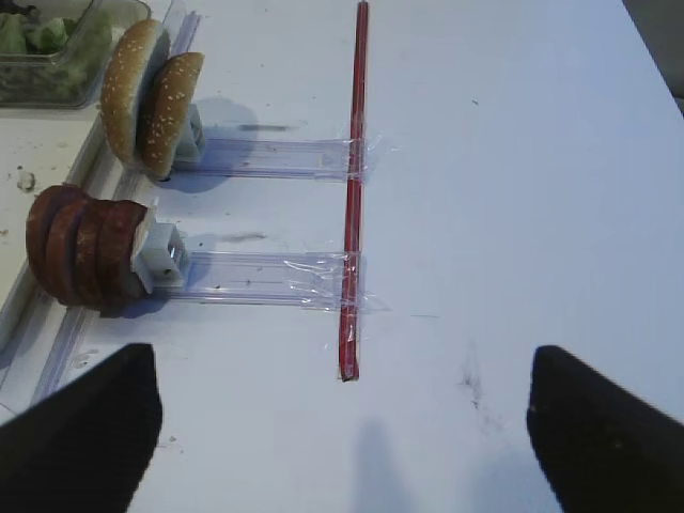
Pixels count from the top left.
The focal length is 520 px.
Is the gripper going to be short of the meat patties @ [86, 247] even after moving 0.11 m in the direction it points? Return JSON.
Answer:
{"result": true}
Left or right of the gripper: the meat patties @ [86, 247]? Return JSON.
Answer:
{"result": "left"}
